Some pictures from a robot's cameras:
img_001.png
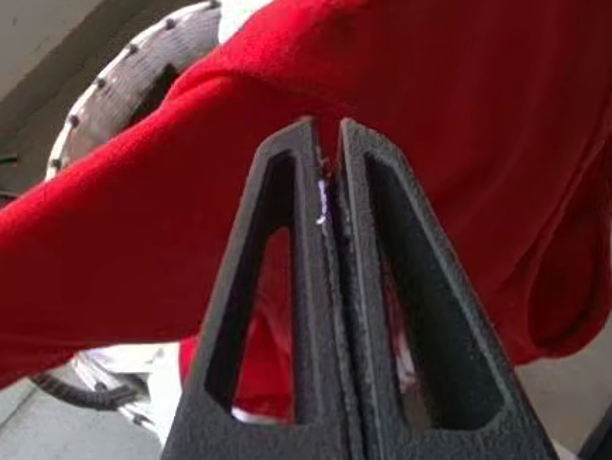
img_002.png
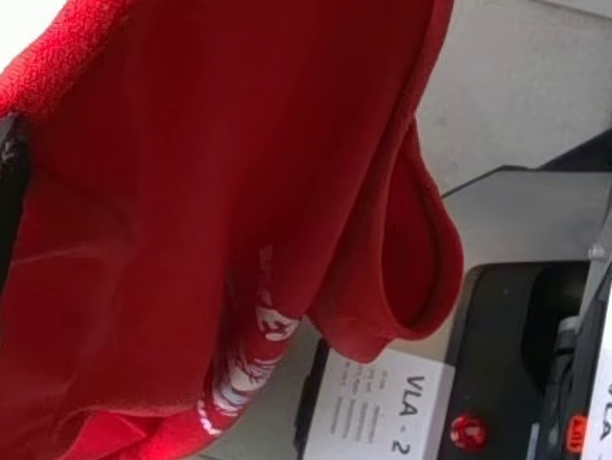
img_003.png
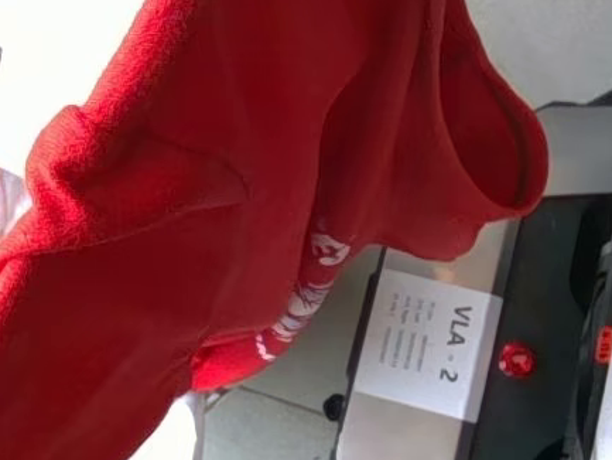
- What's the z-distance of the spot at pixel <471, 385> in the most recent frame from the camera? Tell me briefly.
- I'd say 0.741 m.
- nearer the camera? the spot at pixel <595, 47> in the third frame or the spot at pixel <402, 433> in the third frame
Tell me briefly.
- The spot at pixel <402, 433> in the third frame is nearer.
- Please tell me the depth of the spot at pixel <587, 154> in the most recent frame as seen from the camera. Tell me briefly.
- Depth: 0.779 m.
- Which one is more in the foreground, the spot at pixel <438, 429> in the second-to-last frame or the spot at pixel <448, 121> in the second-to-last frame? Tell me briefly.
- The nearer one is the spot at pixel <438, 429> in the second-to-last frame.
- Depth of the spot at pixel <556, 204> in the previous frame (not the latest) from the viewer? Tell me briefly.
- I'd say 0.779 m.
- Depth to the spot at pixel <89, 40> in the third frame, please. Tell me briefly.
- That's 0.713 m.
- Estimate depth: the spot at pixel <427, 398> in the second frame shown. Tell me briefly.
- 0.731 m from the camera.
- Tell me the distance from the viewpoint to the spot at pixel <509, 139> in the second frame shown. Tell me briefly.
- Looks like 1.051 m.
